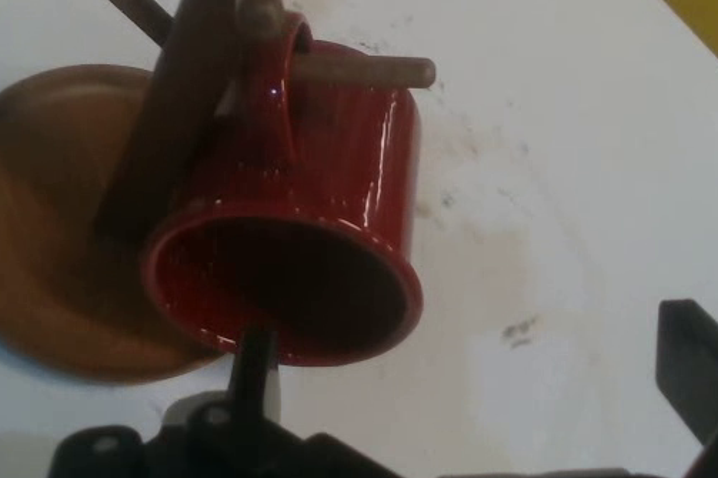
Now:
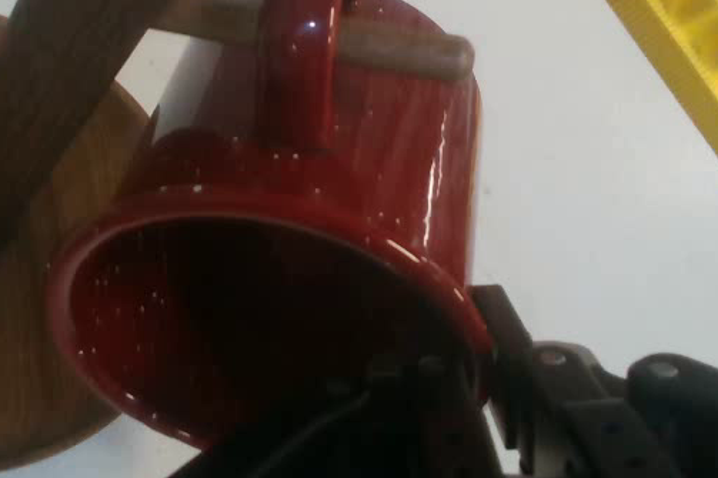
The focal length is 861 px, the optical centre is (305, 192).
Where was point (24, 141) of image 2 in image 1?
[162, 158]
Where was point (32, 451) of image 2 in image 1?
[188, 364]
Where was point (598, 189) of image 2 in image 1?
[628, 135]
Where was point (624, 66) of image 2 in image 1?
[650, 23]
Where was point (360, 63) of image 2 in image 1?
[364, 87]
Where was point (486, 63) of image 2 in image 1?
[517, 41]
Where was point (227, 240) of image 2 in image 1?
hidden
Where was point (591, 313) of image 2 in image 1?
[623, 240]
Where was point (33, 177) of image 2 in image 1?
[169, 180]
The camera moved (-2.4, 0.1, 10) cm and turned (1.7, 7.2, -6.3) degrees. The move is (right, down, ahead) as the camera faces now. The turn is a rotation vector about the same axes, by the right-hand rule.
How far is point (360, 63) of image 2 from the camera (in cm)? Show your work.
Match in image 1: (364, 87)
Lens distortion: small
With the camera's turn undone = (364, 87) rotated by (-1.7, -7.2, 6.3) degrees = (266, 114)
Parallax in x = 266 - 360 = -94 px
Pixels from centre = 266 - 305 = -39 px
Depth = (focal length · move right - pixels from centre · move ahead) / parallax = (861 · (-2.4) - (-39) · 10) / (-94) = (-2066.4 - (-390)) / (-94) = -1676.4 / (-94) = 17.8 cm
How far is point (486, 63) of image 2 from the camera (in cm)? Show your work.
Match in image 1: (517, 41)
Lens distortion: small
With the camera's turn undone = (517, 41) rotated by (-1.7, -7.2, 6.3) degrees = (418, 88)
Parallax in x = 418 - 486 = -68 px
Pixels from centre = 418 - 305 = 113 px
Depth = (focal length · move right - pixels from centre · move ahead) / parallax = (861 · (-2.4) - 113 · 10) / (-68) = (-2066.4 - 1130) / (-68) = -3196.4 / (-68) = 47.0 cm
